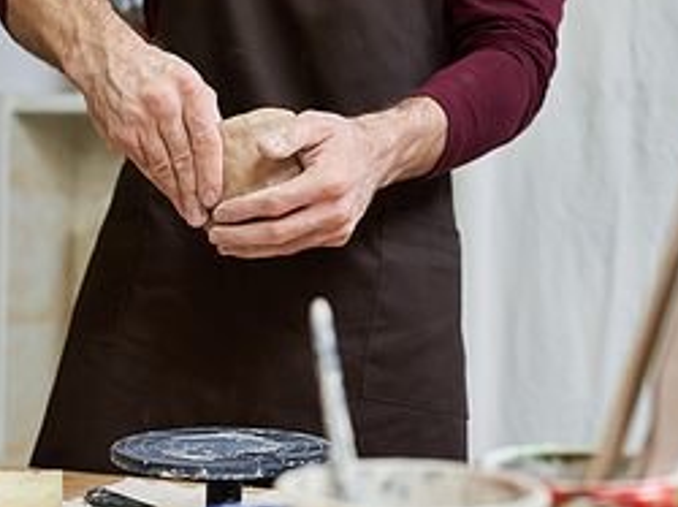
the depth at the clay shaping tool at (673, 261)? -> About 66.9 centimetres.
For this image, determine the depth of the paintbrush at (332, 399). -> 64.8 centimetres or so.
